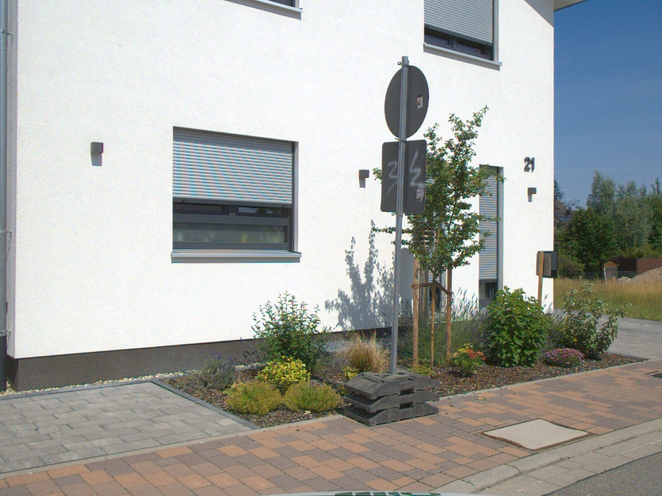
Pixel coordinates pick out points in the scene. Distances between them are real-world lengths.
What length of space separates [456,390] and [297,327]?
177 cm

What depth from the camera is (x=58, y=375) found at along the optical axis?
6.86 metres

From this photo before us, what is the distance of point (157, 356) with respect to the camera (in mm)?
7417

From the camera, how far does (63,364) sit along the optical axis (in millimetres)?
6869

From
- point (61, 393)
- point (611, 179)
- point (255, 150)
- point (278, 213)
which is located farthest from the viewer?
point (611, 179)

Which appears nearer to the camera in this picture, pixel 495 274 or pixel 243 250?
pixel 243 250

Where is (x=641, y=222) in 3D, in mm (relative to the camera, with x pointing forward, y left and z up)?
(62344, -29448, 2318)

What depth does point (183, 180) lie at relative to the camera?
7.75 meters

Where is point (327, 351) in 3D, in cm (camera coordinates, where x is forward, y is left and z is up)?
(740, 3, -110)

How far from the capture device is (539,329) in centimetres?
827

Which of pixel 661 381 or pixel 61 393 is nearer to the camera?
pixel 61 393

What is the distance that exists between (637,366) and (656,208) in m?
64.8

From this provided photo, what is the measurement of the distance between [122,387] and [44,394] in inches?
28.7

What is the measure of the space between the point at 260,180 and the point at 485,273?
14.4ft

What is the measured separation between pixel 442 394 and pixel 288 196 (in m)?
3.65

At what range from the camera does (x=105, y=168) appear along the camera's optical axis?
7143 millimetres

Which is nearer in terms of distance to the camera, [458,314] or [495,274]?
[458,314]

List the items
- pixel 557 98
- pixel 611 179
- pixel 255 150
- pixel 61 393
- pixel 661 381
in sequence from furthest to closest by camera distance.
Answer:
pixel 611 179 > pixel 557 98 > pixel 255 150 > pixel 661 381 > pixel 61 393

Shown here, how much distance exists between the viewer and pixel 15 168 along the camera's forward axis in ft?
22.2

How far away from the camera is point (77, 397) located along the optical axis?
6633mm

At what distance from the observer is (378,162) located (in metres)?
9.34

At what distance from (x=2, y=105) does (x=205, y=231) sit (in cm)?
251

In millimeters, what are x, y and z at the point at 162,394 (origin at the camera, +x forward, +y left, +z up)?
(6721, 1679, -1390)
